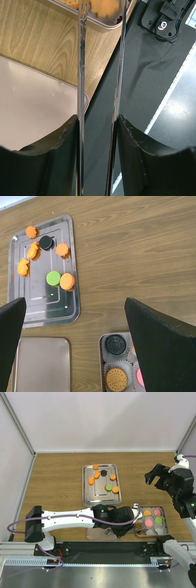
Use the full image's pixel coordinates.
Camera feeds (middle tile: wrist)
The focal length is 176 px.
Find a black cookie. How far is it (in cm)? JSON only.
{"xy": [115, 343], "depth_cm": 41.2}
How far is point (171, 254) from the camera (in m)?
0.422
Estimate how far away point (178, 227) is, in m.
0.429
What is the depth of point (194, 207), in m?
0.423
